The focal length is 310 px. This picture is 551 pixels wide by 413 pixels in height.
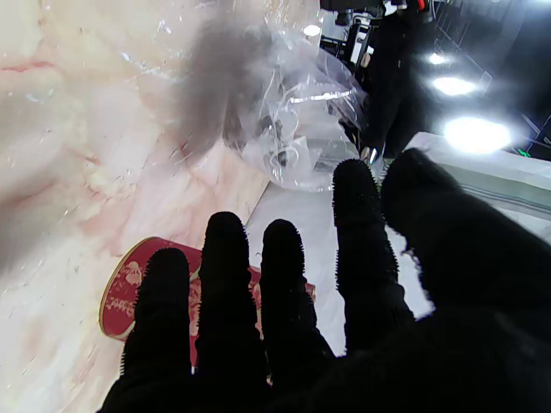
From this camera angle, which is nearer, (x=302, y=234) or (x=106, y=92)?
(x=106, y=92)

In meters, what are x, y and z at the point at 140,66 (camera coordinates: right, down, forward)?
(-0.103, -0.107, 0.241)

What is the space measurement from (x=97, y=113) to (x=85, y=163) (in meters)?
0.035

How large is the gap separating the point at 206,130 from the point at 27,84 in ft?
0.722

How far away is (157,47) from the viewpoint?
0.832 ft

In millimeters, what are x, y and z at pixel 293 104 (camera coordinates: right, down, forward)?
(18, -97, 297)

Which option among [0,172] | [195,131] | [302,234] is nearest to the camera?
[0,172]

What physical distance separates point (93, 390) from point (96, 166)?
8.99 inches

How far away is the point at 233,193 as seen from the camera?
0.571 meters

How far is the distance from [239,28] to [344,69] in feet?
0.473

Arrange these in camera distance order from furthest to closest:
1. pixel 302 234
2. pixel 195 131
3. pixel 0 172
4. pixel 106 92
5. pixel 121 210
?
pixel 302 234 → pixel 195 131 → pixel 121 210 → pixel 106 92 → pixel 0 172

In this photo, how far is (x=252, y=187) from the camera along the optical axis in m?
0.688

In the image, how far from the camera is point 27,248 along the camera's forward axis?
19.5 centimetres

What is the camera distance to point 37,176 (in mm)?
187

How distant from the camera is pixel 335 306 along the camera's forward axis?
0.563 metres

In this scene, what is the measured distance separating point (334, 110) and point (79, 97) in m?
0.215

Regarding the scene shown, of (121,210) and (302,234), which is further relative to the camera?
(302,234)

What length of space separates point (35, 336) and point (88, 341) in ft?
0.214

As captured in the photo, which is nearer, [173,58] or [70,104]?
[70,104]

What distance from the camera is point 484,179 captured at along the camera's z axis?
855mm

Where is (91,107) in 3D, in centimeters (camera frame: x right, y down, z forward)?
(-12.1, -6.5, 20.9)

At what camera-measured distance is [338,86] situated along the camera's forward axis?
306mm

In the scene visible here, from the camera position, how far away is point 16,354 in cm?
21.0
